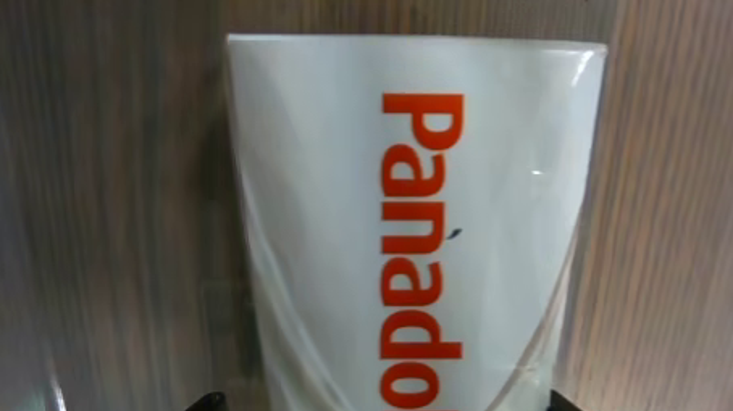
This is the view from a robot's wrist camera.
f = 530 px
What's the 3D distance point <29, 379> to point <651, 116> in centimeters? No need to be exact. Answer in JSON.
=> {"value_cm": 14}
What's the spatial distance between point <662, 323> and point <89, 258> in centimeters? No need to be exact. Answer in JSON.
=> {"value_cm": 12}
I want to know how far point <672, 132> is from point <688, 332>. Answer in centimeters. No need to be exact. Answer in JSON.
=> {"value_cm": 5}
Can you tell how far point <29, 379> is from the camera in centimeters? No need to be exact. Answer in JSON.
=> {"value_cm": 12}
